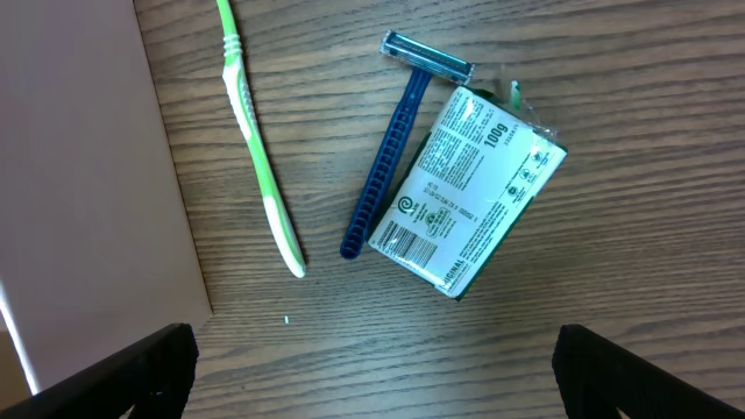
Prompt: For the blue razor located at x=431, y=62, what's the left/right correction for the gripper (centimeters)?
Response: I need to move sideways to line up with the blue razor located at x=431, y=62, and the move is 2.8 cm to the right.

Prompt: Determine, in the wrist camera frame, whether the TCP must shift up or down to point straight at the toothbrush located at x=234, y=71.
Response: To point right at the toothbrush located at x=234, y=71, the image-frame shift for the gripper is up.

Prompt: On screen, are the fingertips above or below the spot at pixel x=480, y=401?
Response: The fingertips appear above the spot at pixel x=480, y=401 in the picture.

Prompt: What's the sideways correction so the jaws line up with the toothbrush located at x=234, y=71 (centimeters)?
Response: Seen from the wrist camera, the toothbrush located at x=234, y=71 is offset from the fingertips by 6.8 cm to the left.

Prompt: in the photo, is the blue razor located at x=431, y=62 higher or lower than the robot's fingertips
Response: In the photo, the blue razor located at x=431, y=62 appears higher than the robot's fingertips.

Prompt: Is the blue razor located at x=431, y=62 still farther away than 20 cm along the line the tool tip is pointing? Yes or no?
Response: No.

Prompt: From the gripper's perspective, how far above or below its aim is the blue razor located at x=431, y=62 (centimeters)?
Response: According to the wrist camera, the blue razor located at x=431, y=62 sits relative to the claw's center line at 6.0 cm up.

